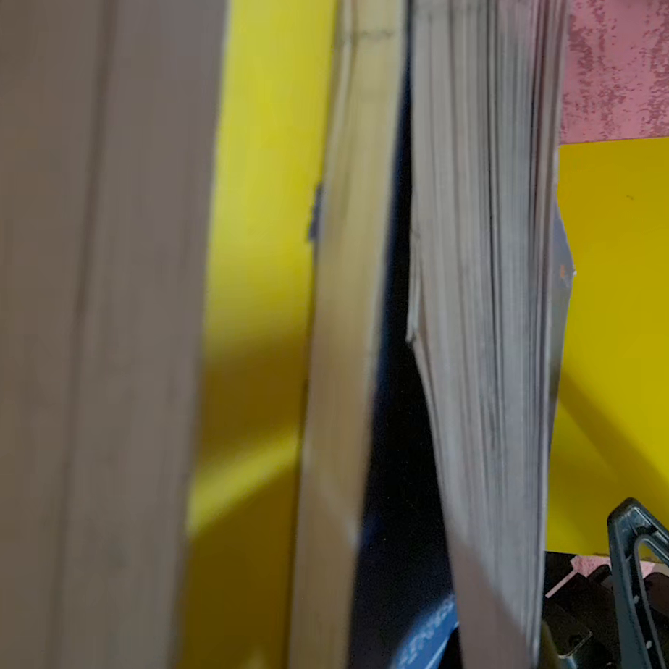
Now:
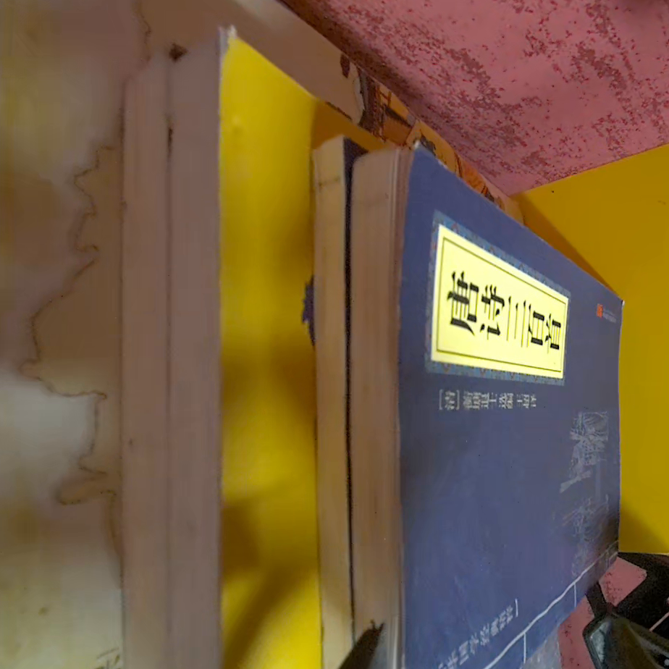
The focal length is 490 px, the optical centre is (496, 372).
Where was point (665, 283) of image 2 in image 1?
[621, 280]
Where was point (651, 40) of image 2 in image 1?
[632, 26]
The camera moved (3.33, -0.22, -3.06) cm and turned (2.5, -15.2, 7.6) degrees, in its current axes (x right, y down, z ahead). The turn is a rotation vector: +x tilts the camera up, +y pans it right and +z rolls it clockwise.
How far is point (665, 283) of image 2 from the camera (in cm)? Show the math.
Same point in image 1: (621, 280)
Lens distortion: small
Without the rotation = (621, 280) rotated by (-2.5, 15.2, -7.6) degrees = (757, 267)
Disparity in x = 757 - 665 = 92 px
Pixels from centre = 757 - 496 = 261 px
Depth = (focal length * move right - pixels from centre * move ahead) / disparity = (490 * 3.33 - 261 * (-3.06)) / 92 = (1631.7 - (-798.66)) / 92 = 2430.36 / 92 = 26.4 cm
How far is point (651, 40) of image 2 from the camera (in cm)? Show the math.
Same point in image 1: (632, 26)
Lens distortion: small, but non-square pixels can throw off triangulation
Depth by eye: about 29.5 cm
